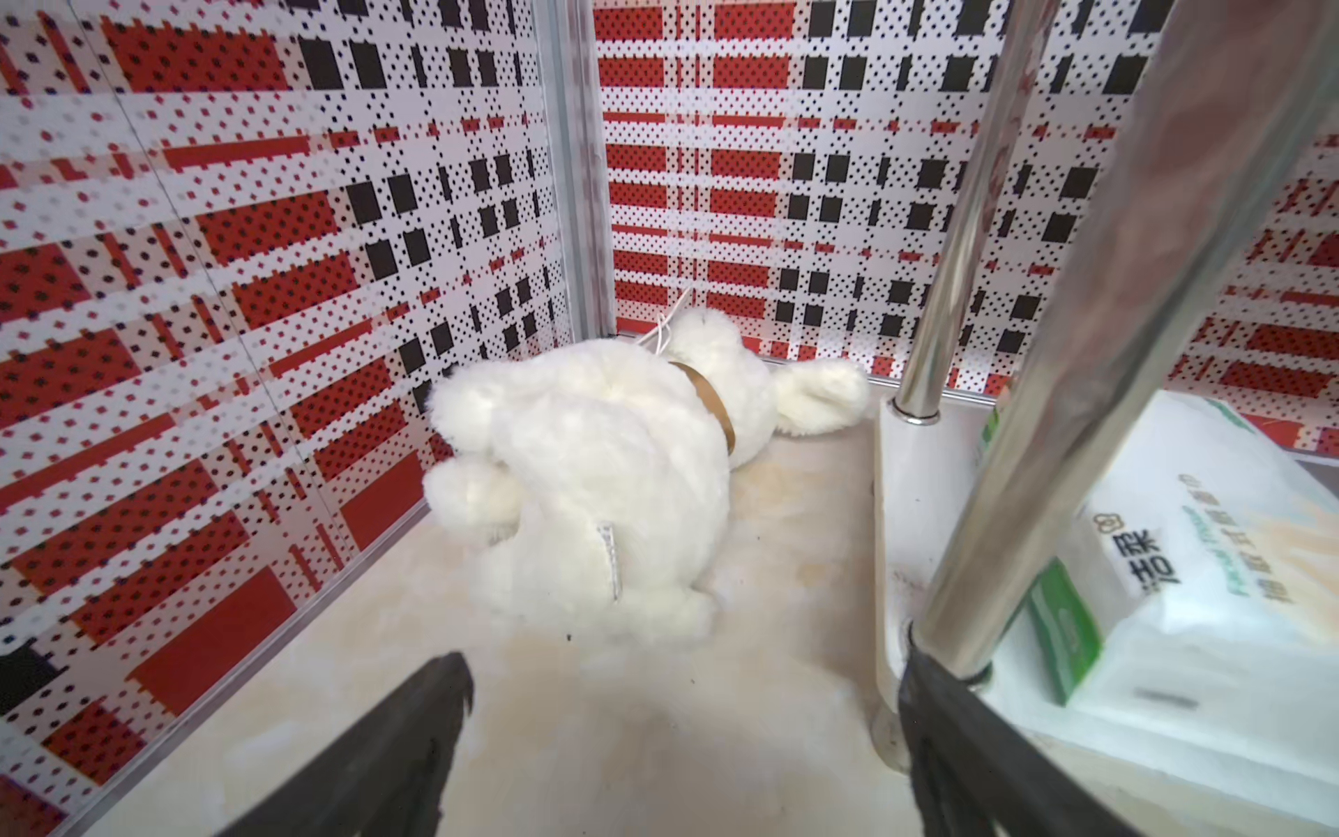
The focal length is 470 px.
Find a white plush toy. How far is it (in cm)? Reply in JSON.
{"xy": [602, 437], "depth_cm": 19.9}
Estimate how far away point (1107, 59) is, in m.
0.343
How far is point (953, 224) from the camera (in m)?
0.239
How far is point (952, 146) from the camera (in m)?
0.400
